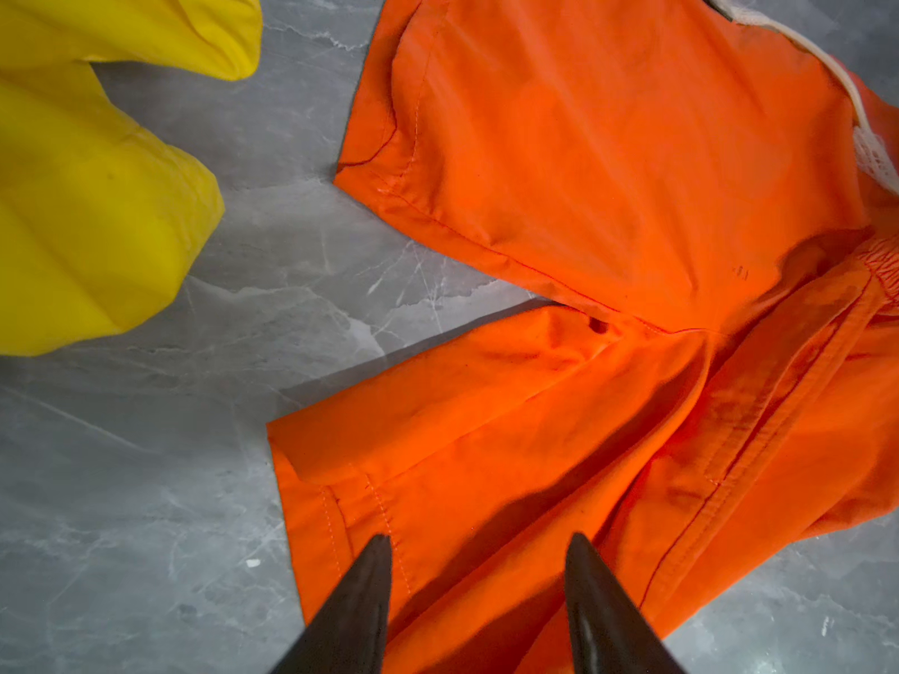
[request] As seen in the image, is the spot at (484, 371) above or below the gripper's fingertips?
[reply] Above
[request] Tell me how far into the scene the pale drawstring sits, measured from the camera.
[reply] 30.8 cm
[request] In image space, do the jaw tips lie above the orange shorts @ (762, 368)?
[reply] No
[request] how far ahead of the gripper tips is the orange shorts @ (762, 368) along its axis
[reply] 14.1 cm
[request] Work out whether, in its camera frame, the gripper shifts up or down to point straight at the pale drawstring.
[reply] Up
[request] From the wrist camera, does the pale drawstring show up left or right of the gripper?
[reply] Right
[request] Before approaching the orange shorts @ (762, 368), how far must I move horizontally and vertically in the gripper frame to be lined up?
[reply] 18.0 cm to the right / 3.3 cm down
